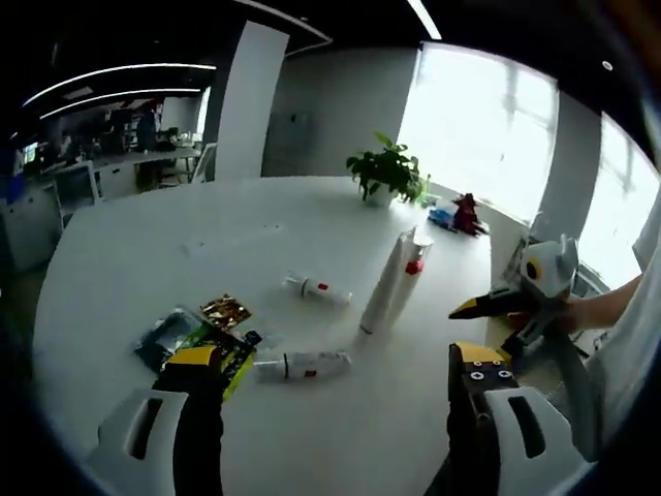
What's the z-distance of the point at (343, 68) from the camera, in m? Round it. It's about 2.35 m away.
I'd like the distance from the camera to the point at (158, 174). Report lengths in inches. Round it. It's roughly 96 in from the lens.
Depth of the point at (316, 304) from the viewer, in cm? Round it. Maybe 37 cm.
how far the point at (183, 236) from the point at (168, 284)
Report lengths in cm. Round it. Roughly 19 cm in a straight line.
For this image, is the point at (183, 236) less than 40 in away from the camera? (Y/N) Y
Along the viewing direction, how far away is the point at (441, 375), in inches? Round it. 11 in, roughly.
